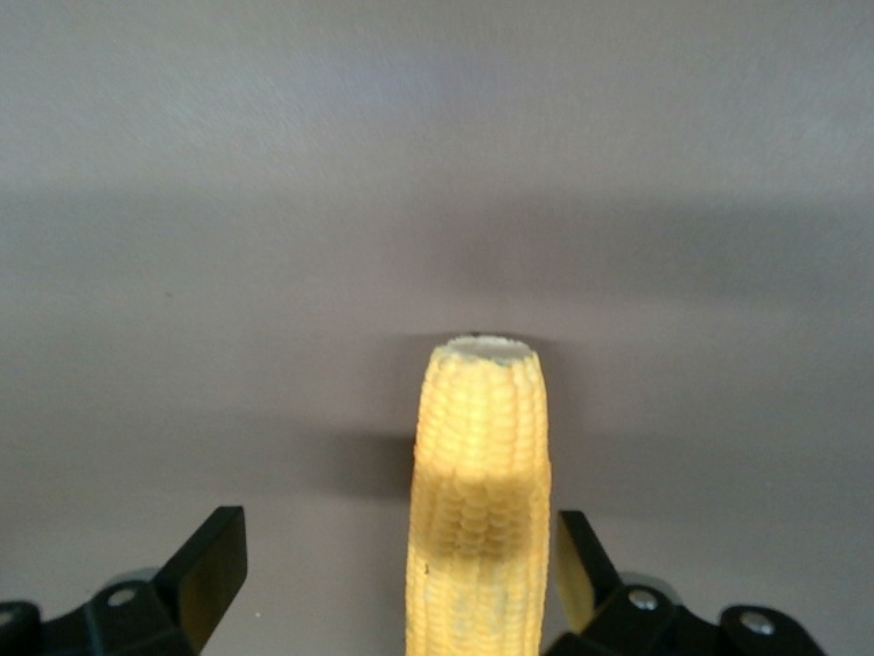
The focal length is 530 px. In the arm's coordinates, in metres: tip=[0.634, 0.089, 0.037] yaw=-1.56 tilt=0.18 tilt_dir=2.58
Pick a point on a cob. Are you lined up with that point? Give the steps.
Cob: at (481, 479)
Going straight down, the gripper lands at: (408, 512)
Offset right in the picture ≈ 0.023 m
Offset up in the picture ≈ 0.019 m
Picture right, in the arm's axes = (cos(yaw), sin(yaw)) = (cos(-1.56), sin(-1.56)) = (0.011, -1.000)
Picture up, in the arm's axes = (-sin(yaw), cos(yaw)) = (1.000, 0.011)
Move = offset right × picture right + offset up × picture up = 0.023 × (0.011, -1.000) + 0.019 × (1.000, 0.011) = (0.019, -0.023) m
Target = tip + move = (0.634, 0.089) + (0.019, -0.023) = (0.653, 0.066) m
Distance to move = √(0.019² + (-0.023)²) = 0.030 m
Lined up (within 0.02 m)? 0.030 ≥ 0.02, so no
